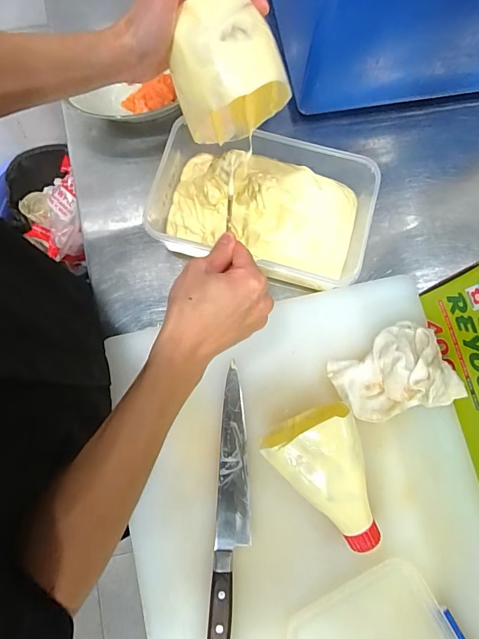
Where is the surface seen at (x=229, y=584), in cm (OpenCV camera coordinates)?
(-1.0, 27.8, 40.5)

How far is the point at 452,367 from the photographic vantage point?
441 mm

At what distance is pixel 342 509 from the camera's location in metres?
0.388

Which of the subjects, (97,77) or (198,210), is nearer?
(97,77)

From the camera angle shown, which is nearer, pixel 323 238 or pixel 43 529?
pixel 43 529

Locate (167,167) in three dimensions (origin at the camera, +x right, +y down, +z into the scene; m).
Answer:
(-0.090, -0.191, 0.487)

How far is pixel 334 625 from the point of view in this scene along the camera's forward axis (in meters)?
0.399

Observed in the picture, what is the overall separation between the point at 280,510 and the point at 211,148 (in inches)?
18.01

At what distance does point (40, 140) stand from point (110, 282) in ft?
2.409

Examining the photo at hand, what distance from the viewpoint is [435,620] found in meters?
0.401

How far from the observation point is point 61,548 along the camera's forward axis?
252 mm

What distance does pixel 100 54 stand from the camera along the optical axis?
33.4cm

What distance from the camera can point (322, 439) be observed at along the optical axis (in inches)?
14.94

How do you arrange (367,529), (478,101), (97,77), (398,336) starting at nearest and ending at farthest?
1. (97,77)
2. (367,529)
3. (398,336)
4. (478,101)

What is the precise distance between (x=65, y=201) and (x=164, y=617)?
915 millimetres

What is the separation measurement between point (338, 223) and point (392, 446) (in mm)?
272

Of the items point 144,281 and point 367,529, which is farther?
point 144,281

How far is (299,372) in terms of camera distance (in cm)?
46.3

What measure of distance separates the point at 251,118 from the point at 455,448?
42.3cm

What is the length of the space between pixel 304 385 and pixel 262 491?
13.3 centimetres

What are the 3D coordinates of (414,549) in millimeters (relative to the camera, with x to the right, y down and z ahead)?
(188, 248, 416)

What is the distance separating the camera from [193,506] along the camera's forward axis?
423 millimetres

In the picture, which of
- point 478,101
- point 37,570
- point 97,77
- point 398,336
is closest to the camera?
point 37,570
